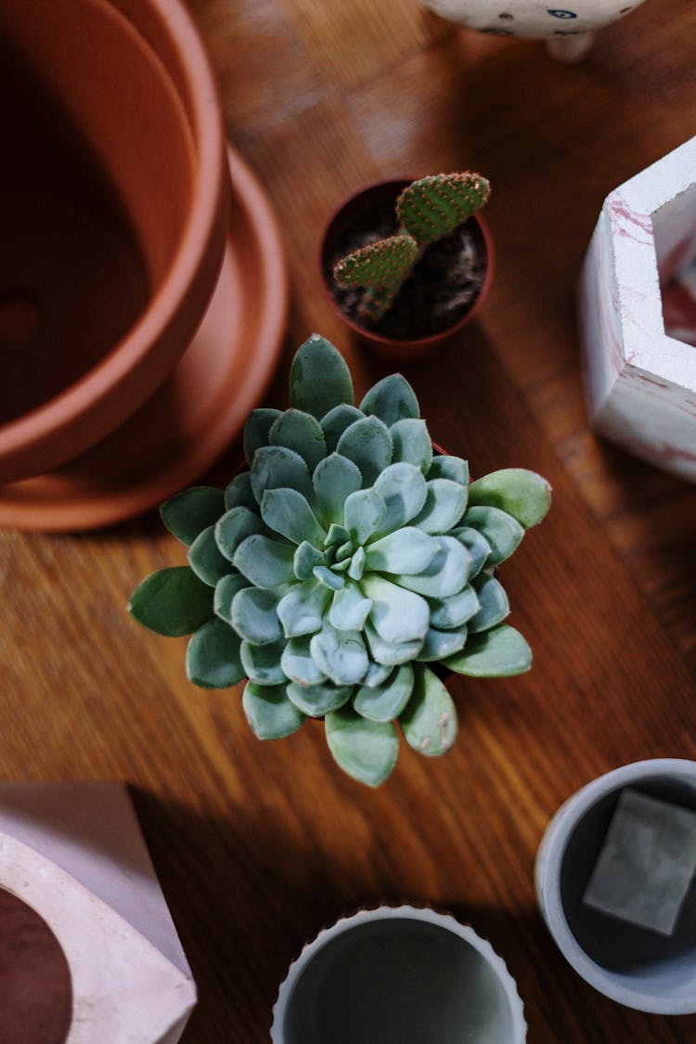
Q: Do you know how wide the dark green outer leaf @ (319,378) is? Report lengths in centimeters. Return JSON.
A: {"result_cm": 1.9}
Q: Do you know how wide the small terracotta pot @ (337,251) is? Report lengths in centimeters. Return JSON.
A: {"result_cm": 6.1}
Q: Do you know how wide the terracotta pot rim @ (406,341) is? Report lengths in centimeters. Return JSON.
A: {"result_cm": 6.0}
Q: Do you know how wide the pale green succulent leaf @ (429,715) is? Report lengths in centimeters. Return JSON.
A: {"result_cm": 1.7}
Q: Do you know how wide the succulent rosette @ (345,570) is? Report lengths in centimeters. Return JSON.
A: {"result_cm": 12.7}
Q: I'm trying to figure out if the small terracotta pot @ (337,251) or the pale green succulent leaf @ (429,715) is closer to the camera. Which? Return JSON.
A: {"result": "pale green succulent leaf"}
